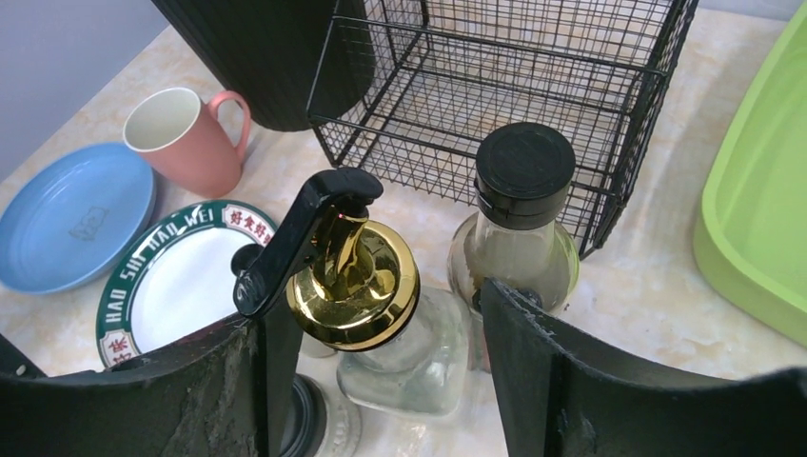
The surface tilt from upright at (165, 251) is 69°.
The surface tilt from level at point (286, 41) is 85°.
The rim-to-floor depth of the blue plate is 25 mm.
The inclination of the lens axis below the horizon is 60°.
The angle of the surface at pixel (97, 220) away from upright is 87°.
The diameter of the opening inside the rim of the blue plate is 191 mm.
